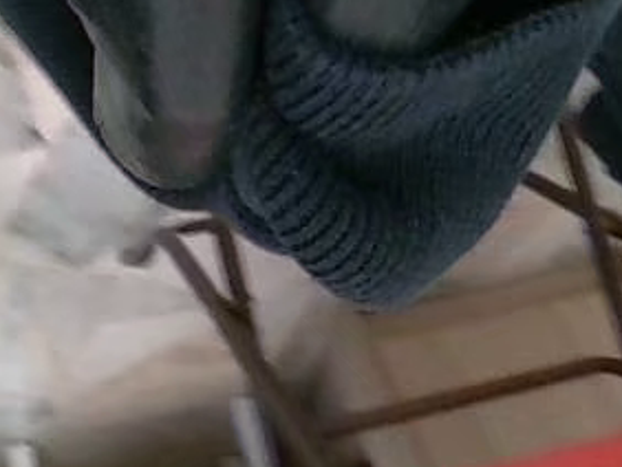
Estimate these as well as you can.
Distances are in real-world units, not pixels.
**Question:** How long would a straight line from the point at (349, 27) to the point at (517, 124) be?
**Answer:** Approx. 0.020 m.

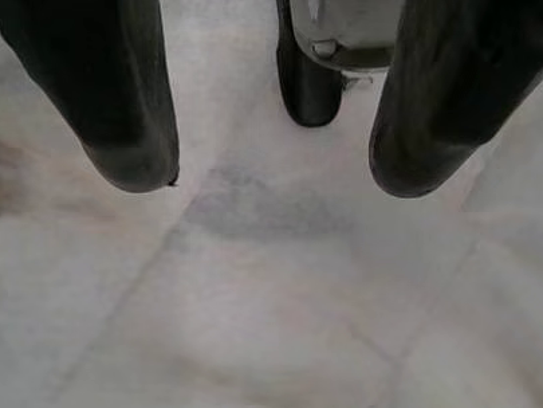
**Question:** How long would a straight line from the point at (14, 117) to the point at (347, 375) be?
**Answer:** Approx. 0.486 m.

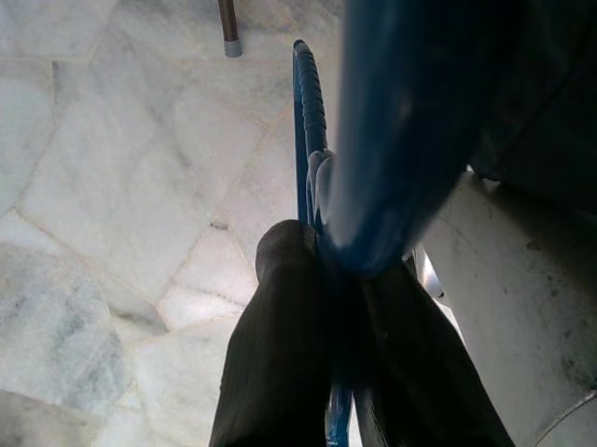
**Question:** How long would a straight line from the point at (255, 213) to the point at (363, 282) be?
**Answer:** Approx. 0.560 m.

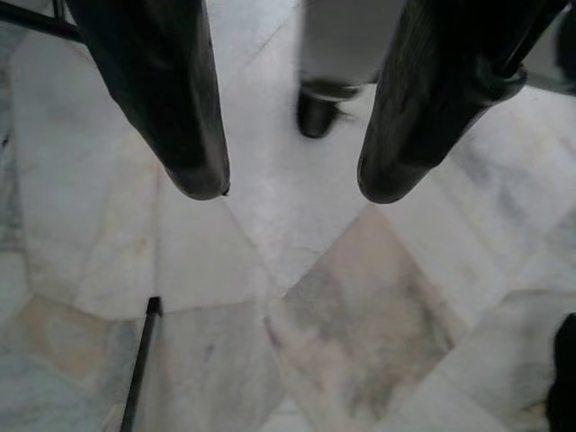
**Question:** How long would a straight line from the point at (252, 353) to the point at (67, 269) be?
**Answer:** Approx. 0.360 m.

